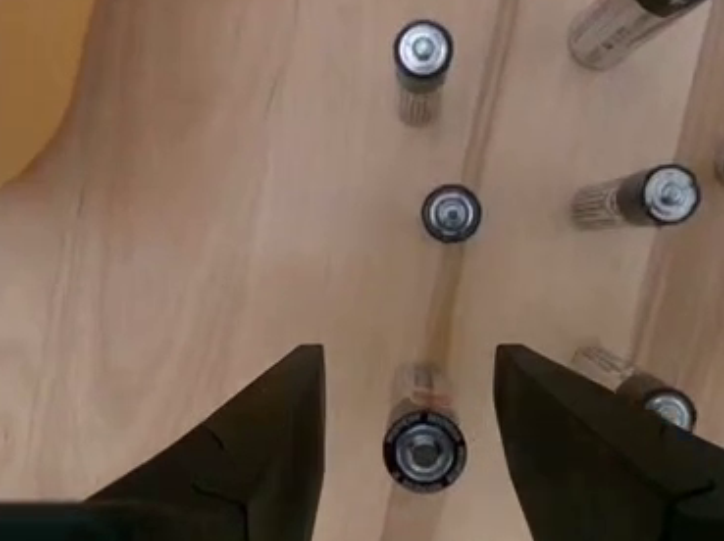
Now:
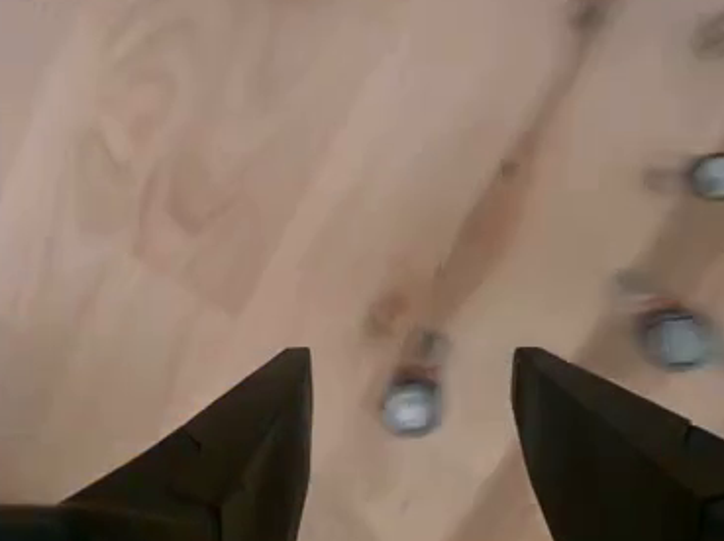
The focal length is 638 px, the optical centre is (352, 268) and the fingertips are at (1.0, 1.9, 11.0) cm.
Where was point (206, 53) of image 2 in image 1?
[38, 377]
